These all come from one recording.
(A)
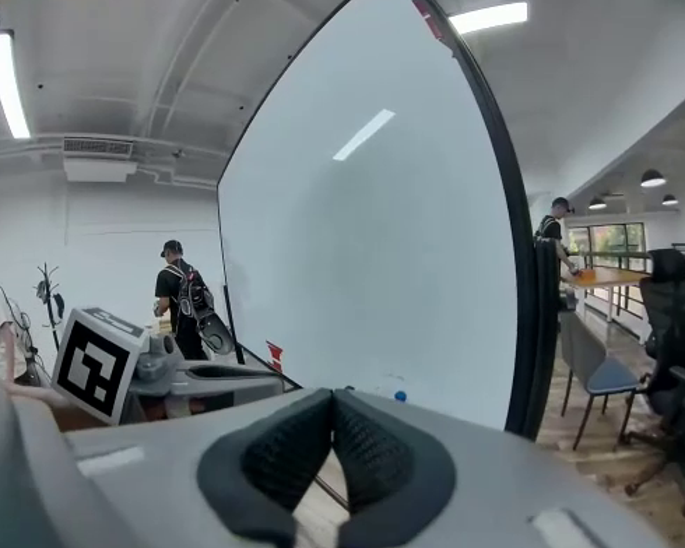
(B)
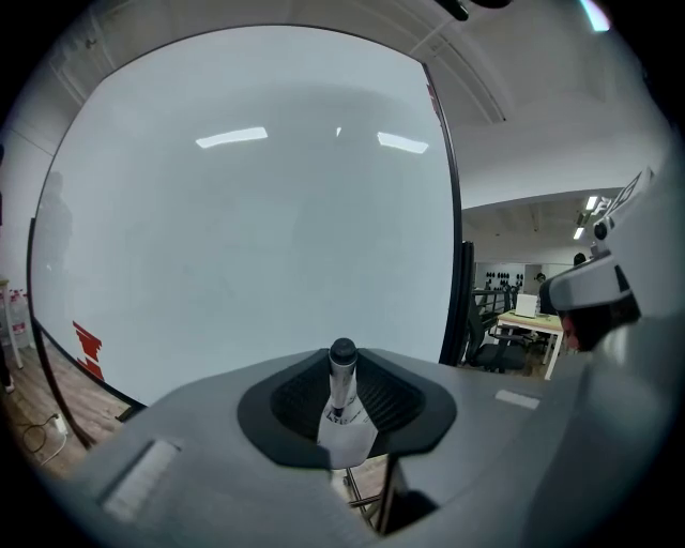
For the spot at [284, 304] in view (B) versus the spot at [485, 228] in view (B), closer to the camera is the spot at [284, 304] in view (B).
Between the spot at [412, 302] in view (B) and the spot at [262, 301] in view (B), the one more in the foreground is the spot at [262, 301] in view (B).
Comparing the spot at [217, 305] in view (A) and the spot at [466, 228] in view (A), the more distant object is the spot at [217, 305] in view (A).
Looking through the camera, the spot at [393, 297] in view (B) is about twenty centimetres away.
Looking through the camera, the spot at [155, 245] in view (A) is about two hundred fifty-seven centimetres away.
